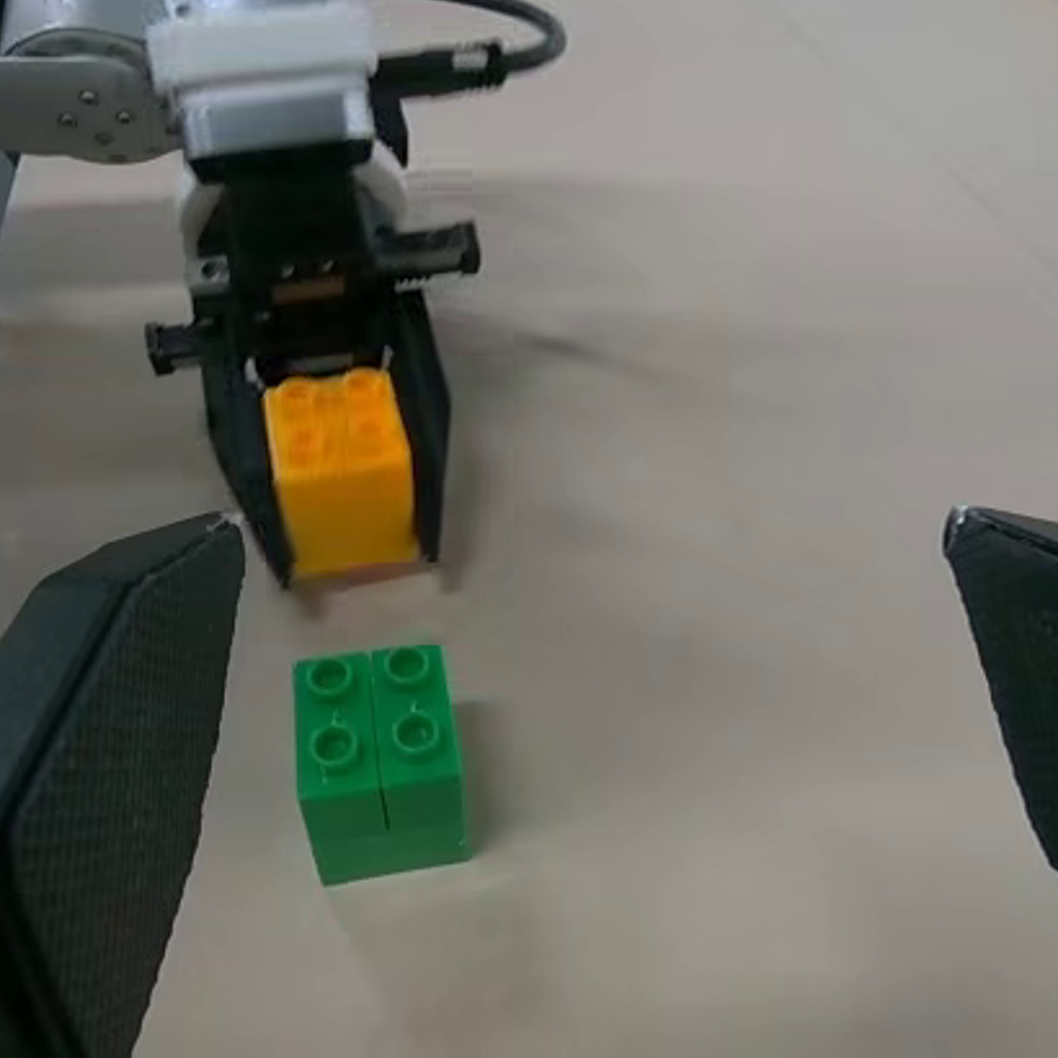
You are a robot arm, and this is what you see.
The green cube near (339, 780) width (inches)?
0.5 in

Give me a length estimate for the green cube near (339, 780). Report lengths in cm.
3.2 cm

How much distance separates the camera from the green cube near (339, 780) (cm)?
17.8 cm

